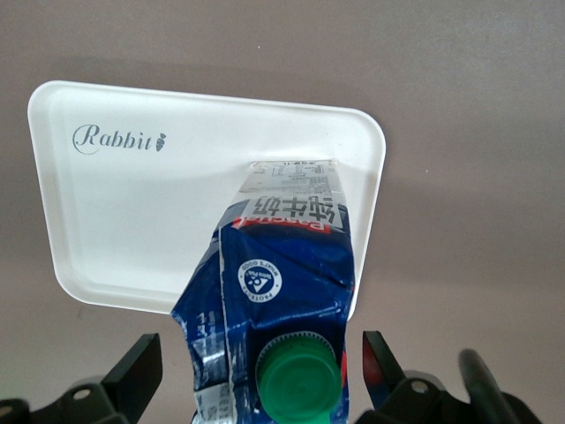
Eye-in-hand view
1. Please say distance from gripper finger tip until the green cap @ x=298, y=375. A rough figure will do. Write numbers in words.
five centimetres
